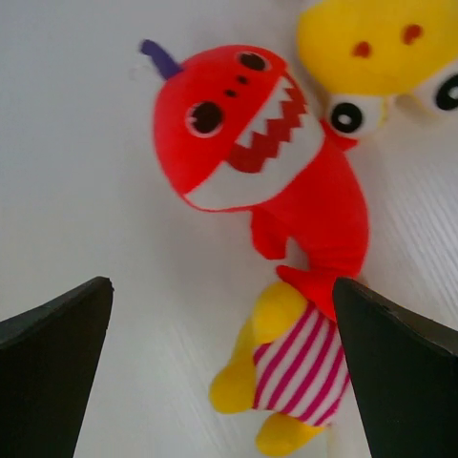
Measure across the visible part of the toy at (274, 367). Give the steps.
Real size ≈ 8.0 cm
Opposite edges: (236, 347), (339, 403)
Apparent size = √((339 - 236)² + (403 - 347)²) = 117 px
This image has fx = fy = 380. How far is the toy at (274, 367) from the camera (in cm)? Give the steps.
Distance from the camera = focal length × real size / apparent size = 380 × 8.0 / 117 = 26.0 cm
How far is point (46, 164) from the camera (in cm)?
40.7
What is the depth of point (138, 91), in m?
0.366
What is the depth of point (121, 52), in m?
0.372
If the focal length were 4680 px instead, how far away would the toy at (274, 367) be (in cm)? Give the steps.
Distance from the camera = focal length × real size / apparent size = 4680 × 8.0 / 117 = 320.0 cm
